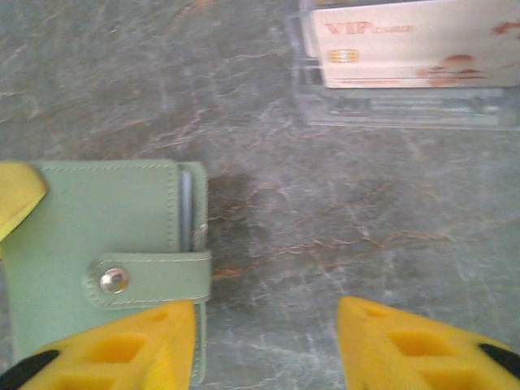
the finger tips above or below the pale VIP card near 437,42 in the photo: below
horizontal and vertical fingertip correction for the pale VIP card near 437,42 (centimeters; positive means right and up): 6.6, 7.1
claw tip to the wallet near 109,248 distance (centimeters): 7.8
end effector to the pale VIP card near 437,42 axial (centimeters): 6.5
